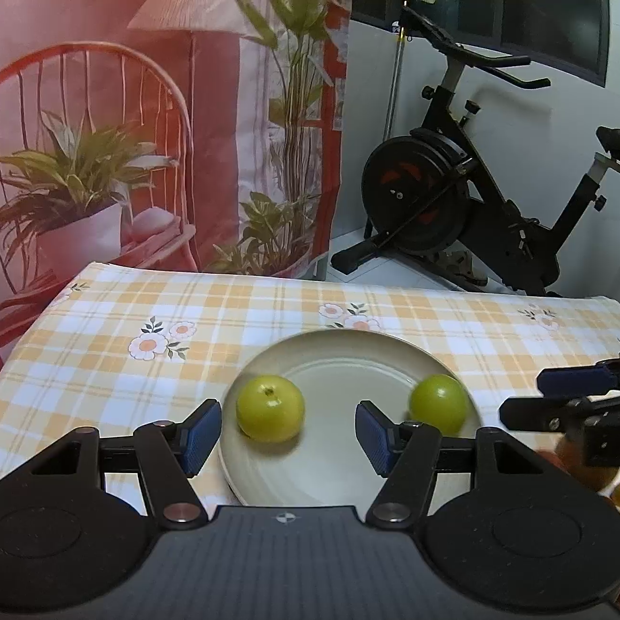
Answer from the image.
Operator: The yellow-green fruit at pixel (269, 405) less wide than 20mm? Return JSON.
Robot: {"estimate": false}
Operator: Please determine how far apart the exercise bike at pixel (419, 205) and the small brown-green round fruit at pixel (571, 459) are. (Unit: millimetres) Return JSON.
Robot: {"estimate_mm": 1208}
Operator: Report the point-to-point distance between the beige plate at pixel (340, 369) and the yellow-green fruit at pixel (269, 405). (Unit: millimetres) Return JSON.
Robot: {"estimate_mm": 92}
